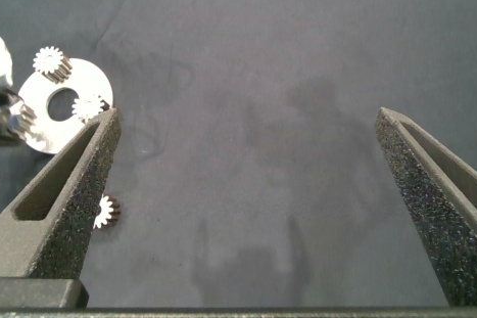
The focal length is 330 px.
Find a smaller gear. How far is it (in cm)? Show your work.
Position in the image: (106, 219)
Edges: (104, 226), (112, 197)
Size in the image = sqrt((112 - 104)^2 + (226 - 197)^2) = 30 px
Physical size: about 3.4 cm
Depth = focal length * physical size / size in the image = 330 * 3.4 / 30 = 37.4 cm
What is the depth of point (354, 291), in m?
0.365
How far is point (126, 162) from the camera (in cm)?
43.1
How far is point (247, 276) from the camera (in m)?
0.379
